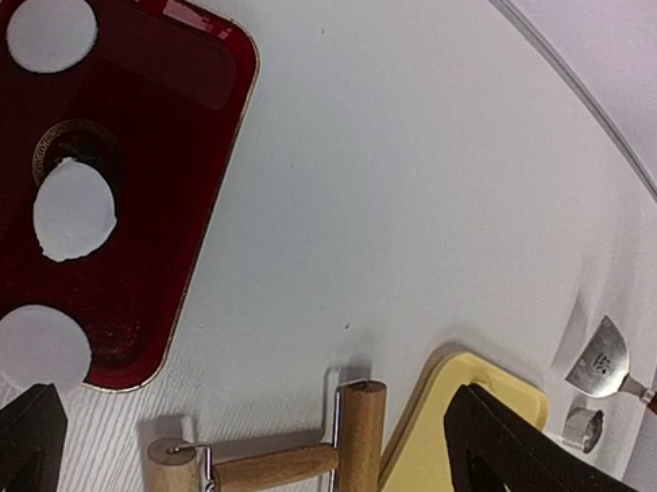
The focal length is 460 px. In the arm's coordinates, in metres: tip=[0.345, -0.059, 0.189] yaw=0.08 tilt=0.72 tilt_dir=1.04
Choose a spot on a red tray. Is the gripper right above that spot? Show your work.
Red tray: at (178, 68)
Going straight down, the gripper lands at: (123, 305)
Error right in the picture ≈ 0.032 m
Error up in the picture ≈ 0.149 m
Picture right, in the arm's axes = (cos(yaw), sin(yaw)) = (cos(0.08), sin(0.08)) = (0.997, 0.080)
Picture up, in the arm's axes = (-sin(yaw), cos(yaw)) = (-0.080, 0.997)
Move = error right · picture right + error up · picture up = 0.032 · (0.997, 0.080) + 0.149 · (-0.080, 0.997) = (0.020, 0.151) m
Target = tip + move = (0.345, -0.059) + (0.020, 0.151) = (0.365, 0.092) m
Distance to move = √(0.020² + 0.151²) = 0.152 m
Lined up (within 0.02 m)? 0.152 ≥ 0.02, so no
